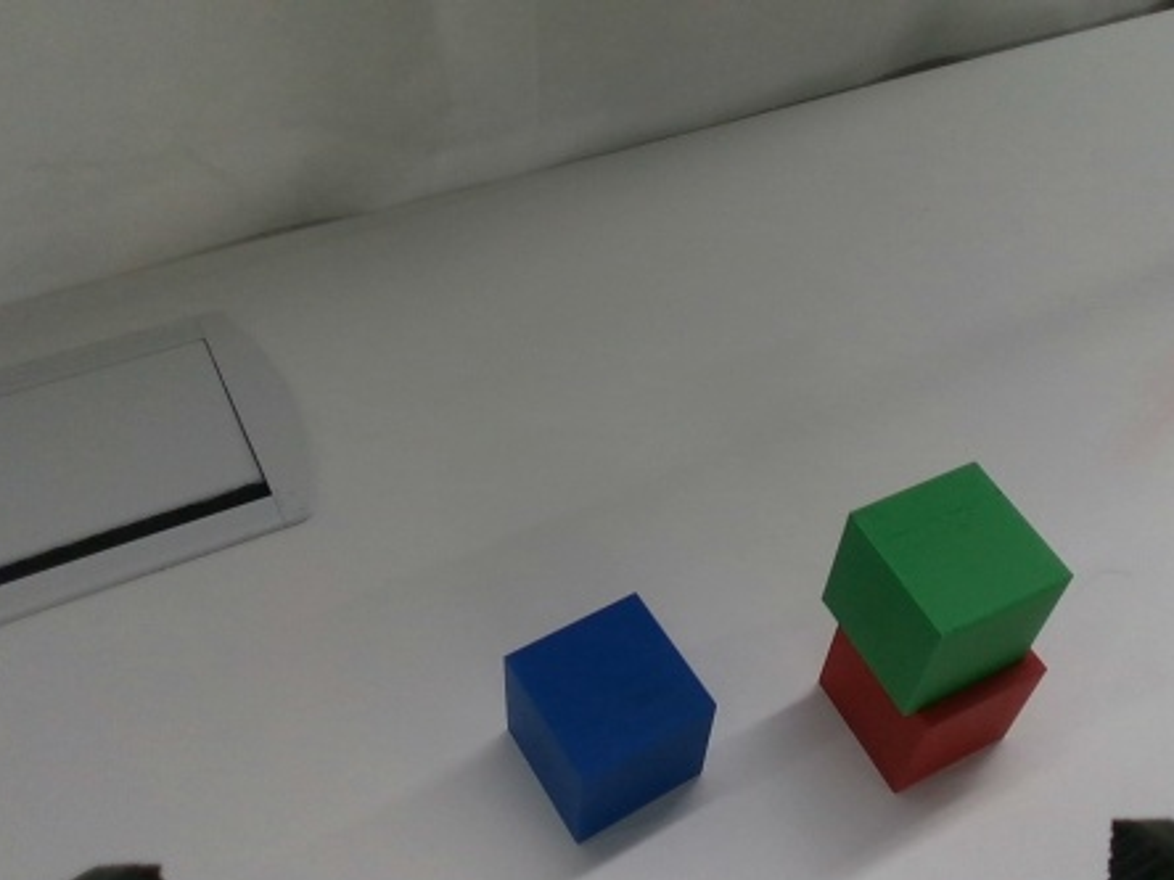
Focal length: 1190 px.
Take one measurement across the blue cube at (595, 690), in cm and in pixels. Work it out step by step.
Physical span ≈ 6.5 cm
Opposite edges: (561, 629), (657, 797)
Span in the image = sqrt((657 - 561)^2 + (797 - 629)^2) = 193 px
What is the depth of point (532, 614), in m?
0.438
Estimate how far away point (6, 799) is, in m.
0.390
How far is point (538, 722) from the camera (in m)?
0.364
